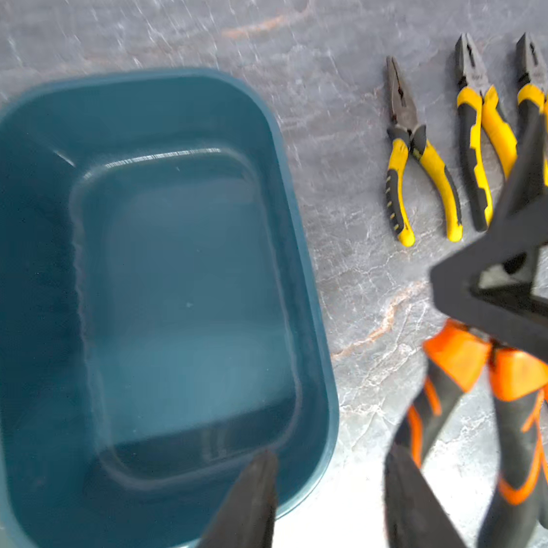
<question>What's the distance between the gripper's fingertips and the pliers at (405, 132)?</question>
<answer>The gap is 253 millimetres.</answer>
<question>In this image, how far are the gripper's fingertips from the dark teal plastic storage box at (157, 367)?</question>
<answer>Around 174 millimetres, I'd say.</answer>
